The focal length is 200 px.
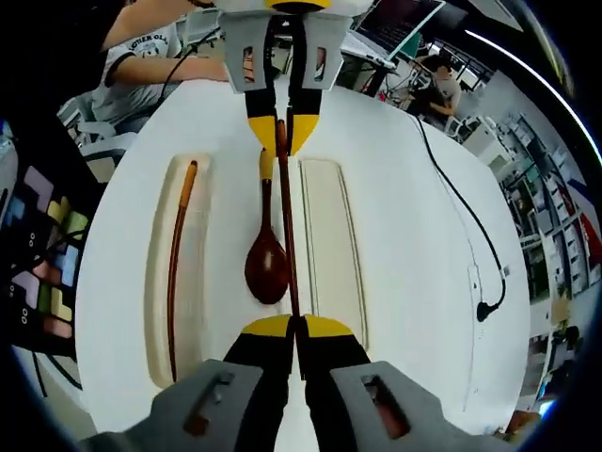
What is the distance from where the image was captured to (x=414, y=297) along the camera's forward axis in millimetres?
203

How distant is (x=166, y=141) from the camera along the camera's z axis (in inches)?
8.58

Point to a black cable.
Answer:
(482, 229)

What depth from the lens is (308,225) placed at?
211 millimetres

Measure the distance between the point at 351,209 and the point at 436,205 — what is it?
18.9cm

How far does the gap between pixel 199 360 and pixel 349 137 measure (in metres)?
0.36

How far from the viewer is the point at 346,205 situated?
235mm

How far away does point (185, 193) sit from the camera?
18.6 cm

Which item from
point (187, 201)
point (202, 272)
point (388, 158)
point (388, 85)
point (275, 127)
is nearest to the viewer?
point (275, 127)

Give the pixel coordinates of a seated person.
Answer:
[155,52]

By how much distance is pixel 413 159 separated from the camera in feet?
1.08

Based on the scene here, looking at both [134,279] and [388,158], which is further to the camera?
[388,158]

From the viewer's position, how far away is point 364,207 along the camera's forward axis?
24.1cm

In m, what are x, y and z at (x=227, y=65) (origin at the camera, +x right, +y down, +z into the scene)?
(-0.047, -0.107, 0.093)

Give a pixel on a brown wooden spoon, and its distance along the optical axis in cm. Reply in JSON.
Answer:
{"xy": [266, 268], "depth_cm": 16.4}

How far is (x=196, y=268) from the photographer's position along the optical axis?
165 mm

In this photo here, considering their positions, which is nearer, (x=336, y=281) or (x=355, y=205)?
(x=336, y=281)

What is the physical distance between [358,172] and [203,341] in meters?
0.28

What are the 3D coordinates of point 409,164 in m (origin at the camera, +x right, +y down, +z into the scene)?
(0.208, -0.116, 0.316)

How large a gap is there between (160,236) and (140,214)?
4.3cm
